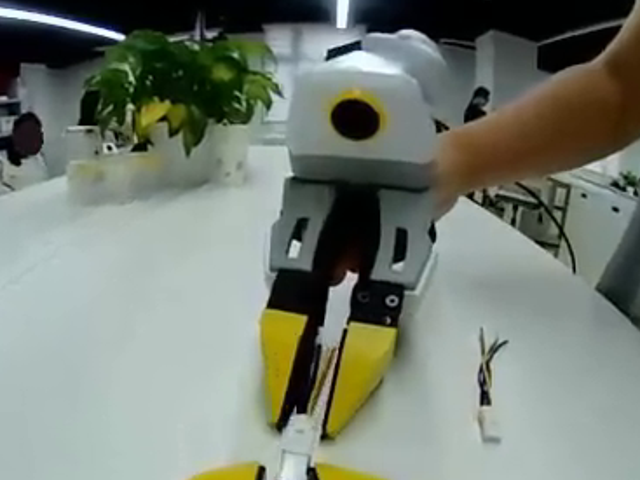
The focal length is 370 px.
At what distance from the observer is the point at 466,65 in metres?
5.193

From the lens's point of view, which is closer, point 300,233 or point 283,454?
point 283,454

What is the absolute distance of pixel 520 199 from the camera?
8.946 feet

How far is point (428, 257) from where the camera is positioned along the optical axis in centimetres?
17.4

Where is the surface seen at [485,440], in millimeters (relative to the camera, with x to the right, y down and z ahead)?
(74, 84, 131)

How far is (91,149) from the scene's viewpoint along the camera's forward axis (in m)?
0.617

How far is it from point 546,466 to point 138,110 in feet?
2.163

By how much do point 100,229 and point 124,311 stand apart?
0.244 meters

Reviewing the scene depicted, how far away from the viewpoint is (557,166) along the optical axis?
0.849ft

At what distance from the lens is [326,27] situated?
521.9cm

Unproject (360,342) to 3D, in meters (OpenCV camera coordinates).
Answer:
(0.017, 0.042, 0.146)

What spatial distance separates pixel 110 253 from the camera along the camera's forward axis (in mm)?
323

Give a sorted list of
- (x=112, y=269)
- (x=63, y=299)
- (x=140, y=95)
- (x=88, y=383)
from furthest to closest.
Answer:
(x=140, y=95)
(x=112, y=269)
(x=63, y=299)
(x=88, y=383)

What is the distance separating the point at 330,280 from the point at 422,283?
0.051 meters

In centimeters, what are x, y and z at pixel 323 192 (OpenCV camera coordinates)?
(0.2, -2.6, 20.0)

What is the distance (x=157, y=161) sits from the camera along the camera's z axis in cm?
59.3

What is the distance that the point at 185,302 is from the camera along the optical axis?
23.6cm

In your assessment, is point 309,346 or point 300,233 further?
point 300,233

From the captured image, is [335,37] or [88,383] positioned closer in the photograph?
[88,383]

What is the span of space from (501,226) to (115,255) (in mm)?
517

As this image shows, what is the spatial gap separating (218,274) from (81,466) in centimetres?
19.3

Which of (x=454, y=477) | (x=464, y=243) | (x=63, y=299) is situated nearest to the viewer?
(x=454, y=477)

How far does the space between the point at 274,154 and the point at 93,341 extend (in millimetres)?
1163
